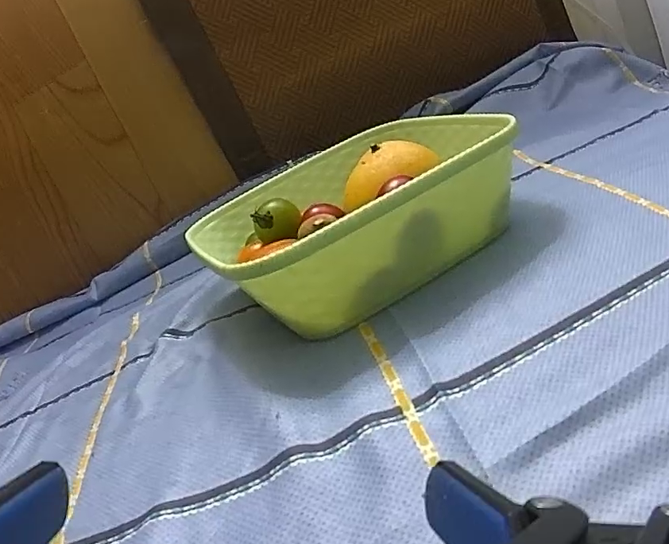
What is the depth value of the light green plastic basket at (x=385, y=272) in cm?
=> I'd say 26.2 cm.
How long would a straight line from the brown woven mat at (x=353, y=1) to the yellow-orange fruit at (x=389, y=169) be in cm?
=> approx 28.9 cm
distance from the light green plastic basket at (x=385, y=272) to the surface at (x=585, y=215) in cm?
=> About 10.8 cm, straight-line.
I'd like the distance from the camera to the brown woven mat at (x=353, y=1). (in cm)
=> That's 49.9 cm.
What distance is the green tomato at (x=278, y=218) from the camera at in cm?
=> 32.1 cm, roughly.
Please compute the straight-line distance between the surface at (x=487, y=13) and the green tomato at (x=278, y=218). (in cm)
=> Straight line: 35.4 cm.
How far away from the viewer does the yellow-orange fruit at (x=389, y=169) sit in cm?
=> 28.7 cm or so.
